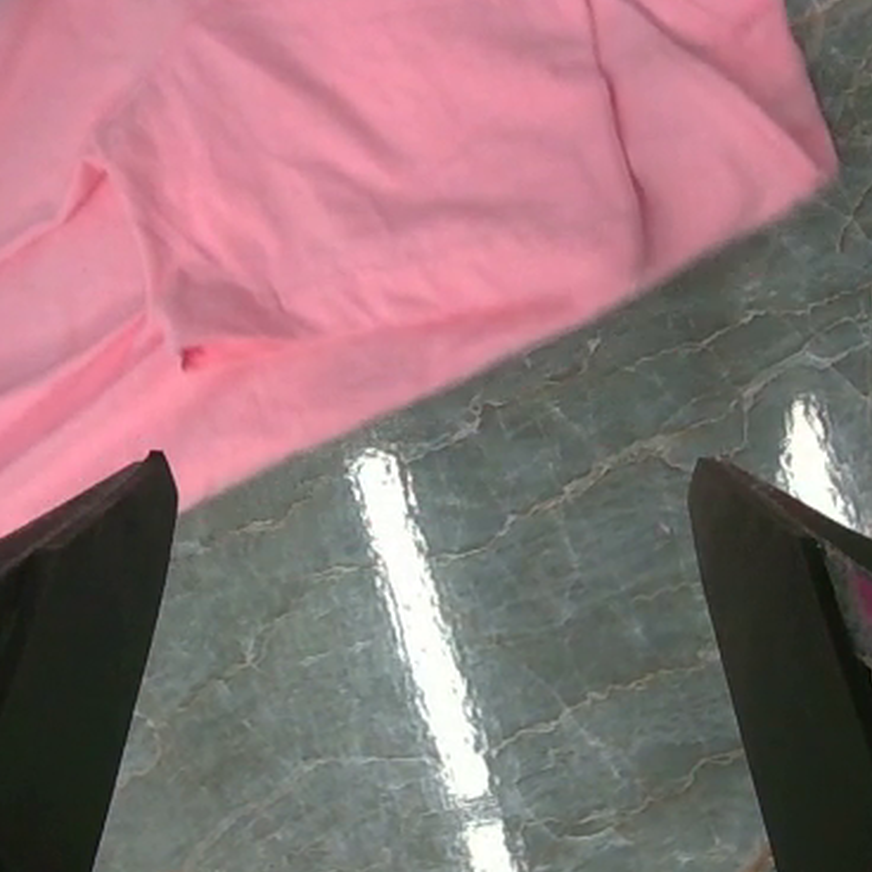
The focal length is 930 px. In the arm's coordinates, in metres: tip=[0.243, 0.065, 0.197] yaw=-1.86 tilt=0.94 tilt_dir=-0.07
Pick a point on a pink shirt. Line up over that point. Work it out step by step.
Pink shirt: pixel (349, 133)
Going straight down, the gripper lands at: (587, 431)
Error right in the image ~ -0.083 m
Error up in the image ~ 0.109 m
Image right, in the arm's axes = (cos(yaw), sin(yaw)) = (cos(-1.86), sin(-1.86)) = (-0.285, -0.958)
Image up, in the arm's axes = (-sin(yaw), cos(yaw)) = (0.958, -0.285)
Move = error right * image right + error up * image up = -0.083 * (-0.285, -0.958) + 0.109 * (0.958, -0.285) = (0.128, 0.048) m
Target = tip + move = (0.243, 0.065) + (0.128, 0.048) = (0.371, 0.113) m
Distance to move = sqrt(0.128**2 + 0.048**2) = 0.137 m
Lined up before moving (within 0.02 m)? 0.137 >= 0.02, so no
